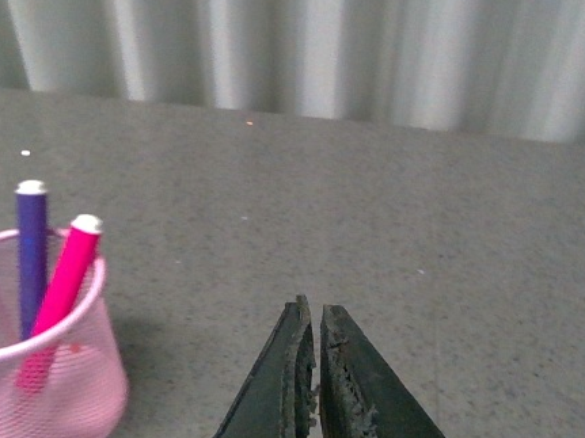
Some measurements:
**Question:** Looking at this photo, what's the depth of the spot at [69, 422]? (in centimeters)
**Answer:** 26.8

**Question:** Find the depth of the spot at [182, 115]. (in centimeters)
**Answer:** 61.3

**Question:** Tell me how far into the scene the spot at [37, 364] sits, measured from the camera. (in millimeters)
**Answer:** 236

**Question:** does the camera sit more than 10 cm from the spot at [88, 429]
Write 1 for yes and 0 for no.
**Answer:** 1

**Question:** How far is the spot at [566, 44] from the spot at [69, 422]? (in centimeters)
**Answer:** 54.3

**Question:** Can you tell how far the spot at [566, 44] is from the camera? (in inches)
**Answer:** 21.1

